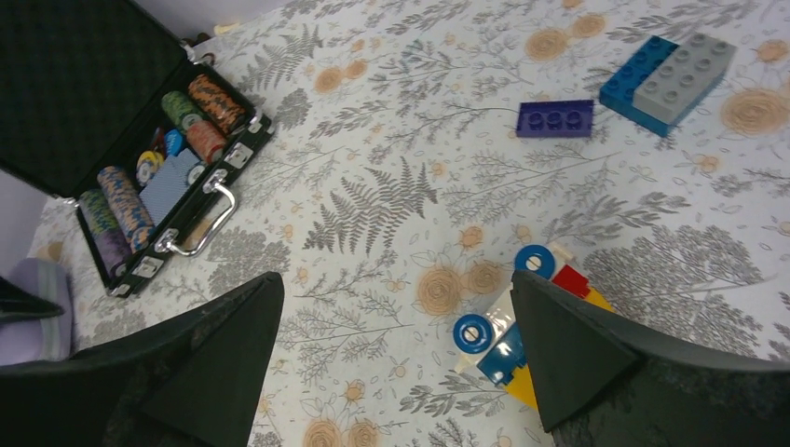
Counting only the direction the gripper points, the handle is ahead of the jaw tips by 213 mm.
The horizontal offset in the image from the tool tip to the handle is 283 mm to the left.
